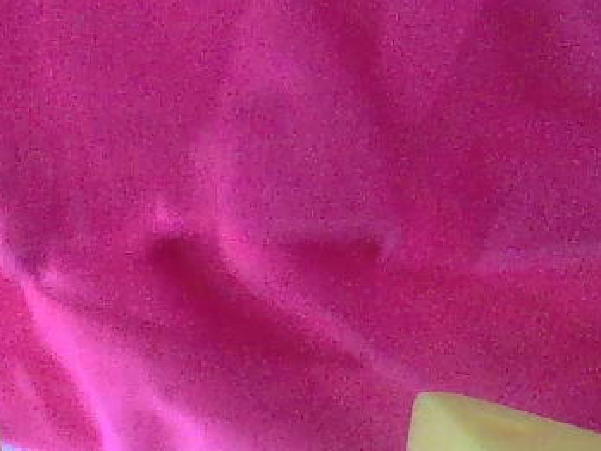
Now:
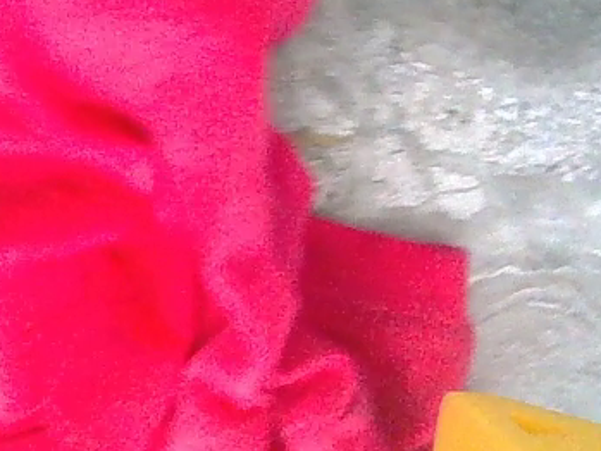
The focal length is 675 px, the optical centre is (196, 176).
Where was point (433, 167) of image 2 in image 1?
out of view
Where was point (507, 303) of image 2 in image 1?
out of view
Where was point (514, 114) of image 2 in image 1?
out of view
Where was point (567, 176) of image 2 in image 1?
out of view
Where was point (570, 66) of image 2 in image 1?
out of view
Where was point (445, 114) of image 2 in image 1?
out of view
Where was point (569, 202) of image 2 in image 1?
out of view
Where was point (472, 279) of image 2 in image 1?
out of view
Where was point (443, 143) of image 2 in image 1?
out of view
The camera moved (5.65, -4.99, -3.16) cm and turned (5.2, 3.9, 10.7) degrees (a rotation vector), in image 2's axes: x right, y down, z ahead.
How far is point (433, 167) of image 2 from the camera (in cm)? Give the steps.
Same point in image 1: out of view, so can't triangulate
Estimated depth ≈ 18.0 cm
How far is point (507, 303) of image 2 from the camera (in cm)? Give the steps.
Same point in image 1: out of view, so can't triangulate
Estimated depth ≈ 18.4 cm
